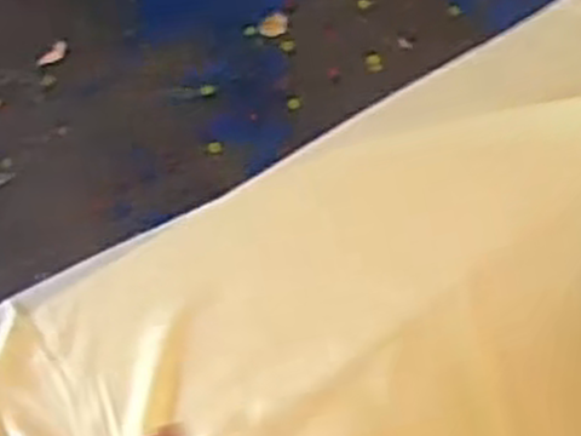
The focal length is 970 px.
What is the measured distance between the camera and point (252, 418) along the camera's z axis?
0.498m

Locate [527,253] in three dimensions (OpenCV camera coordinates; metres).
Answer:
(0.124, 0.019, 0.496)

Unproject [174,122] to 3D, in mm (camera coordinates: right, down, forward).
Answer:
(-61, -51, 563)

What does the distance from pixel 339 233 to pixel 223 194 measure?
6.9 centimetres

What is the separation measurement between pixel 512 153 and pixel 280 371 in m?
0.169

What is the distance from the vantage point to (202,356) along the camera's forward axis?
0.514m

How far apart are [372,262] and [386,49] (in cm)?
12.7

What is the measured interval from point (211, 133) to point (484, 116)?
152mm

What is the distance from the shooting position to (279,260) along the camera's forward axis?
0.523m

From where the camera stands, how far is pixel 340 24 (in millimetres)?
565

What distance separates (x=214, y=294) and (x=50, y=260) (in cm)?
9.3

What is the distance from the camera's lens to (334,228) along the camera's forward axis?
1.709 feet

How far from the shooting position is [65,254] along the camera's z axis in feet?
1.800

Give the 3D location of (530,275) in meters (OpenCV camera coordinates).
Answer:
(0.126, 0.030, 0.493)

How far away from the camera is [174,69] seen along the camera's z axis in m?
0.571

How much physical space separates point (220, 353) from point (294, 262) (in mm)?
62

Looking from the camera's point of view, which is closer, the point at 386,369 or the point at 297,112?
the point at 386,369

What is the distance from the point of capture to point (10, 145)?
1.874 ft

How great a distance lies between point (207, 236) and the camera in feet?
1.747
